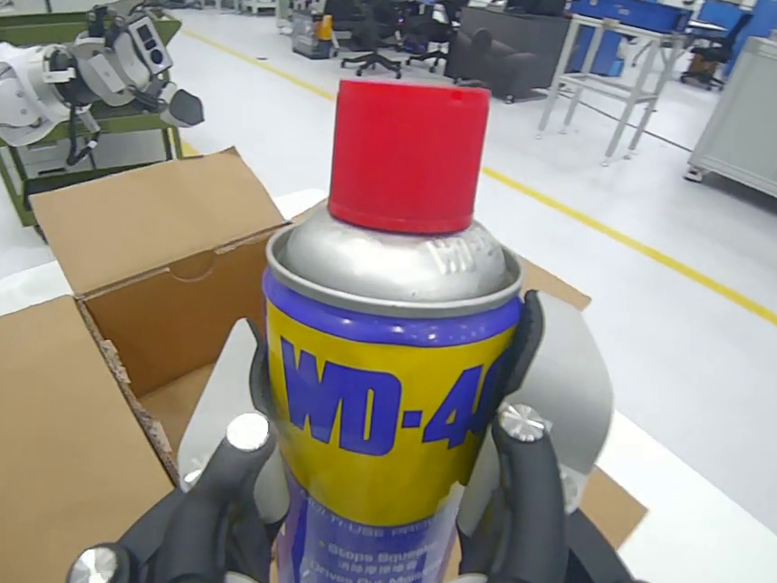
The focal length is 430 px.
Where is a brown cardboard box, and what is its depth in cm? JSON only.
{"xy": [46, 465], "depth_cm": 26.3}
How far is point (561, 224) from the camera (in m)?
2.26
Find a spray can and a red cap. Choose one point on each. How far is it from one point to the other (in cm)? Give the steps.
Spray can: at (393, 302), depth ≈ 8.2 cm
Red cap: at (408, 146), depth ≈ 8.2 cm
Offset in the image plane ≈ 3.0 cm
Depth offset = 8.2 − 8.2 = 0.0 cm
Total distance = √(offset in the image plane² + depth offset²) = √(3.0² + 0.0²) = 3.0 cm
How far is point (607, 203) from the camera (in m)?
2.50
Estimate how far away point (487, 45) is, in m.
3.75
